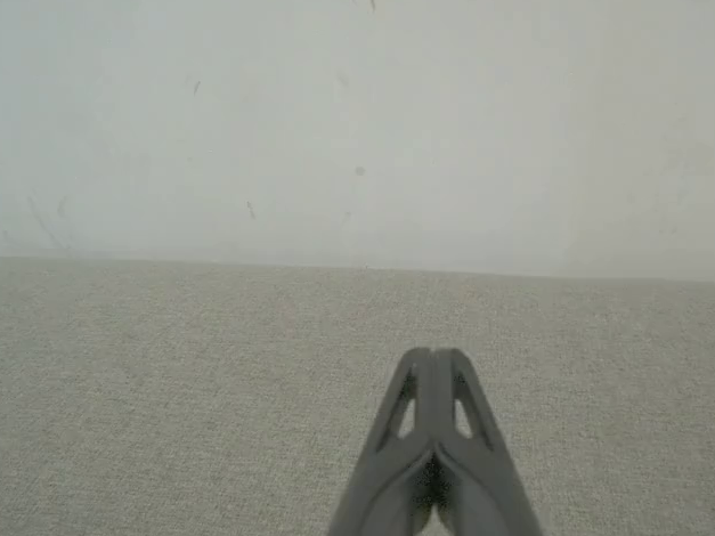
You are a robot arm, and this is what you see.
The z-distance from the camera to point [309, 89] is 21.5 inches.
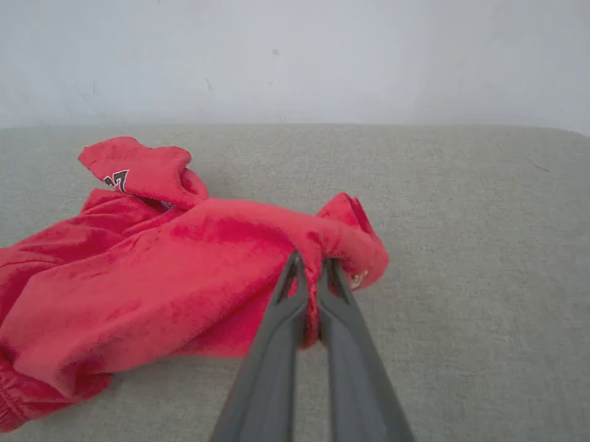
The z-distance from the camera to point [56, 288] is 7.0 inches.
